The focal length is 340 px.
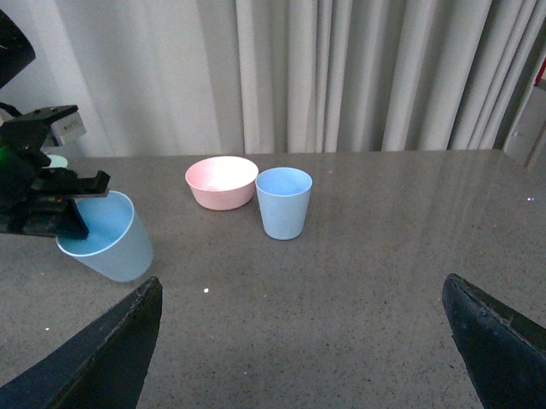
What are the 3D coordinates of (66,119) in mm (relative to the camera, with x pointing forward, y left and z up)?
(308, 189, 81)

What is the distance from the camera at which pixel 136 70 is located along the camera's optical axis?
636 millimetres

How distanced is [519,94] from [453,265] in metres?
0.454

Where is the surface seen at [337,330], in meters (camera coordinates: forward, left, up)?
(0.359, -0.068, -0.129)

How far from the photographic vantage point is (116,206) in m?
0.379

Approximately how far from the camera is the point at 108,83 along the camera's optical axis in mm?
644

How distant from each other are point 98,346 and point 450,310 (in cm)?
9.1

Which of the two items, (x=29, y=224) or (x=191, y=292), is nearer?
(x=29, y=224)

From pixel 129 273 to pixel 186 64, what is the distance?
41.4 centimetres

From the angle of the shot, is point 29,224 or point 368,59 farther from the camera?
point 368,59

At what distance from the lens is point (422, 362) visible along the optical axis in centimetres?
32.7

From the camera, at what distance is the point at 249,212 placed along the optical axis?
544 millimetres

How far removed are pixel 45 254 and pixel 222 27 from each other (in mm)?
459

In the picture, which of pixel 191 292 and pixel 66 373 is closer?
pixel 66 373

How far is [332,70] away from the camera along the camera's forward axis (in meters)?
0.631

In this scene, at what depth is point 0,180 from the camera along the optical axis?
0.259m

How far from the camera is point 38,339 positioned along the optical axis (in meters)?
0.353

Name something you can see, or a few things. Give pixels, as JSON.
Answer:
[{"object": "held cup", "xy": [107, 238]}]
